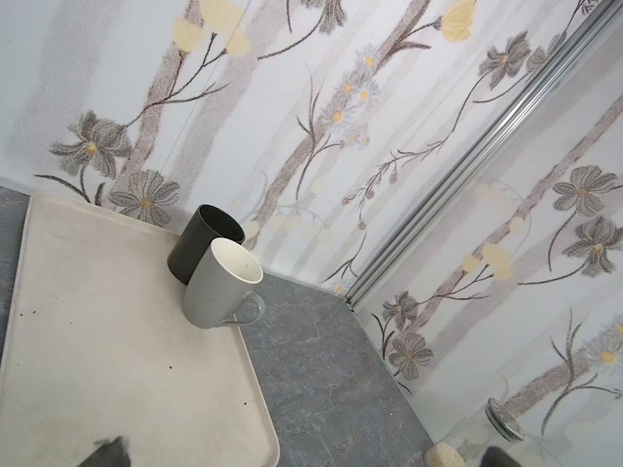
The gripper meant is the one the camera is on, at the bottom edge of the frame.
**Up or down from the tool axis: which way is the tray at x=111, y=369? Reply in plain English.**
The gripper should go down.

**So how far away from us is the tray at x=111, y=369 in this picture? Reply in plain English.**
Estimated at 35.9 centimetres.

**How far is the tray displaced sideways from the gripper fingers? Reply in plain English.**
From here, 19.0 centimetres to the left.

